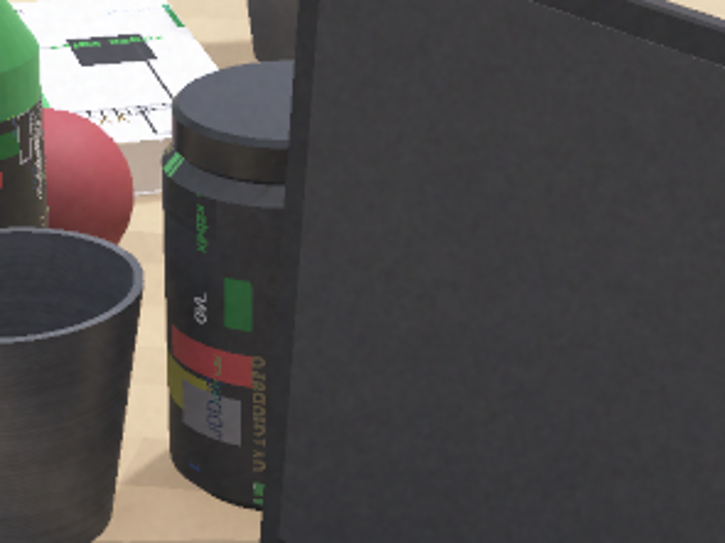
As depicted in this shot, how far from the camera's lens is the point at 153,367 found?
85.4cm

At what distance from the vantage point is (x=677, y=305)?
0.57m

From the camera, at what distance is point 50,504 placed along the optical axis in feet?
2.38

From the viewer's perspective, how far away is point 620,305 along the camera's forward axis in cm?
58.3

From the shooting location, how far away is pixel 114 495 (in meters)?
0.76
